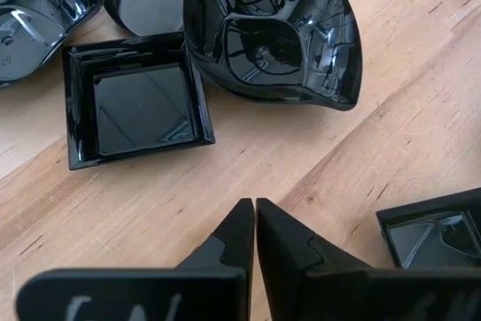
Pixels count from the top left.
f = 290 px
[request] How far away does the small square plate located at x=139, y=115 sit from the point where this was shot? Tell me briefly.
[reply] The small square plate located at x=139, y=115 sits 14.3 centimetres from the camera.
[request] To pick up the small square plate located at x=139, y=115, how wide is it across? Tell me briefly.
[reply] To grasp the small square plate located at x=139, y=115, the gripper must open about 6.3 centimetres.
